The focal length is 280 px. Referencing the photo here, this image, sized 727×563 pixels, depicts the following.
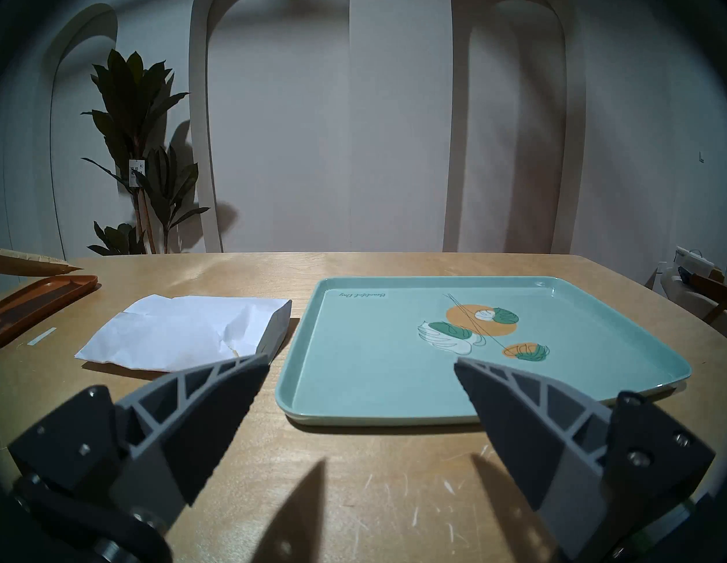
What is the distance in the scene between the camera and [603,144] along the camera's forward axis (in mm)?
1347

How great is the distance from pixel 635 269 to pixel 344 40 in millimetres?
2289

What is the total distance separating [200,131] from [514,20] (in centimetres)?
188.0

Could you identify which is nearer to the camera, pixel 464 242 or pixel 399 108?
pixel 399 108

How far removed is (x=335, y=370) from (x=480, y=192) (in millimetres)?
1684

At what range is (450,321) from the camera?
0.287m

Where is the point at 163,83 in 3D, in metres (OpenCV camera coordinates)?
(-0.984, -0.976, 1.146)

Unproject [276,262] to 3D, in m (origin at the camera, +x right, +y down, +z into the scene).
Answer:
(-0.155, -0.033, 0.495)

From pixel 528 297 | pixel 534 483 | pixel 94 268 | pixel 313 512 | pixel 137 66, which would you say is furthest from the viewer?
pixel 137 66

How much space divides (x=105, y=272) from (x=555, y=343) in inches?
27.70

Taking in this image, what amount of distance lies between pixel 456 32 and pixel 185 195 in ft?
5.567

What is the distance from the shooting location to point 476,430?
16.2cm

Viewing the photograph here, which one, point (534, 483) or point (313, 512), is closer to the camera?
point (534, 483)

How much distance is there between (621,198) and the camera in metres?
1.449

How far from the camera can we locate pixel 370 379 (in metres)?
0.207

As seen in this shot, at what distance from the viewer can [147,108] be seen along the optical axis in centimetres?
107.0

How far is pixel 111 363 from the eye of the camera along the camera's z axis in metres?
0.216

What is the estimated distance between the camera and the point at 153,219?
1313mm

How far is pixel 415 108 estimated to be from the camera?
4.245 ft

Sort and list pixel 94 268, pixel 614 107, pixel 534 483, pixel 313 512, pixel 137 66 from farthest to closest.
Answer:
pixel 614 107 → pixel 137 66 → pixel 94 268 → pixel 313 512 → pixel 534 483

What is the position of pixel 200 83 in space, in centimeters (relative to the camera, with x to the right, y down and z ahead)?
(-85.9, -104.7, 128.7)

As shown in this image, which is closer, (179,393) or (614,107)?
(179,393)

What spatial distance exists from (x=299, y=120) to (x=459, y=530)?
1.698 meters
